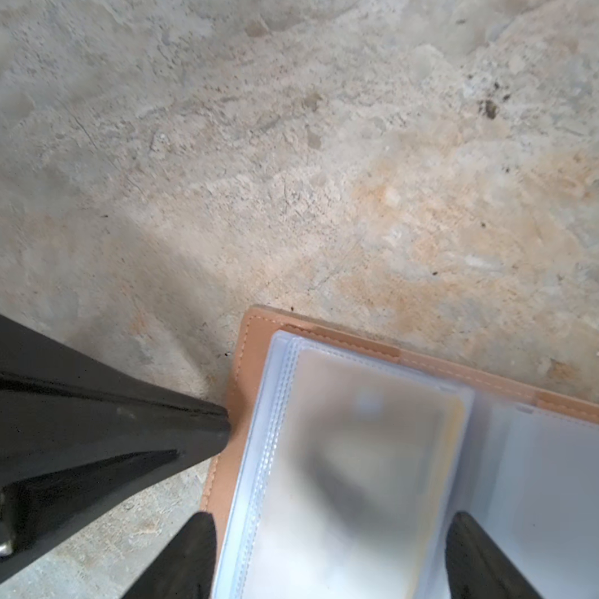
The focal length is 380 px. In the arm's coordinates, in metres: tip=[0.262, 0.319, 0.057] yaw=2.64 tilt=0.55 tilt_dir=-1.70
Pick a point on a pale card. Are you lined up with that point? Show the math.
Pale card: pixel (364, 468)
Going straight down, the gripper lands at: (340, 487)
Offset right in the image: about 0.008 m
Offset up in the image: about 0.006 m
Image right, in the arm's axes = (cos(yaw), sin(yaw)) = (cos(2.64), sin(2.64)) = (-0.877, 0.481)
Image up, in the arm's axes = (-sin(yaw), cos(yaw)) = (-0.481, -0.877)
Move = offset right * image right + offset up * image up = 0.008 * (-0.877, 0.481) + 0.006 * (-0.481, -0.877) = (-0.010, -0.001) m
Goal = tip + move = (0.262, 0.319) + (-0.010, -0.001) = (0.252, 0.318) m
Distance to move = sqrt((-0.010)^2 + (-0.001)^2) = 0.010 m
Lined up (within 0.02 m)? 0.010 < 0.02, so yes
